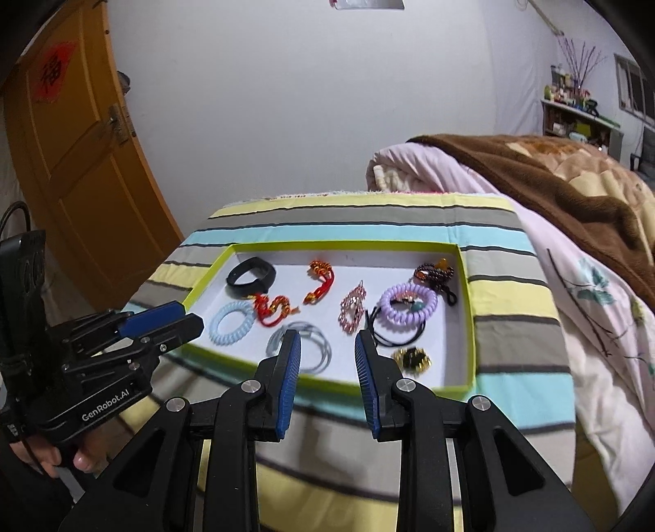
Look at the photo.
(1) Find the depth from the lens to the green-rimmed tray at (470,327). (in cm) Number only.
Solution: 16.0
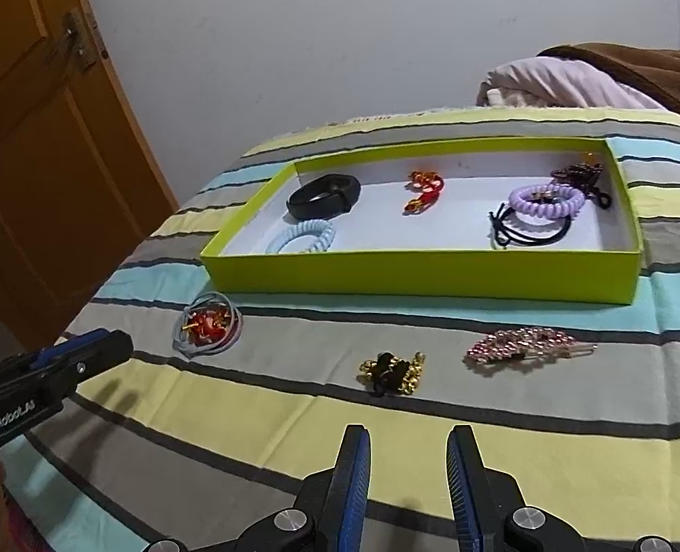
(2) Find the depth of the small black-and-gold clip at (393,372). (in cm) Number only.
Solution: 19.0
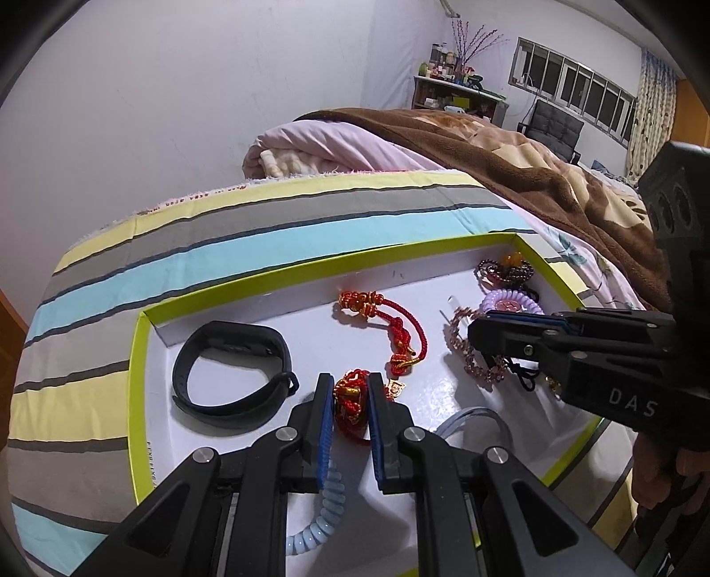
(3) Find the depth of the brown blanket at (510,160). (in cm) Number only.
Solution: 52.3
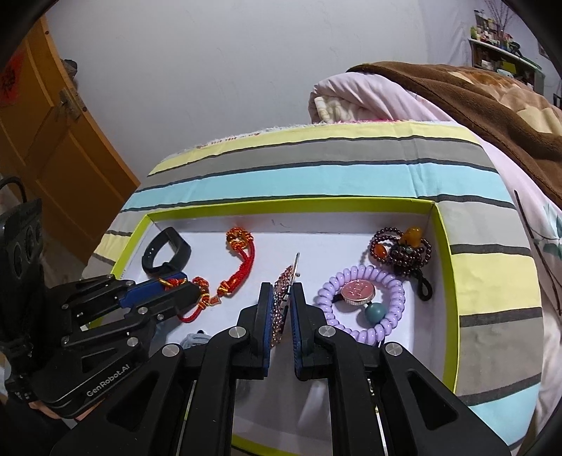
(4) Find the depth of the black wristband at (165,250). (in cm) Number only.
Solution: 21.3
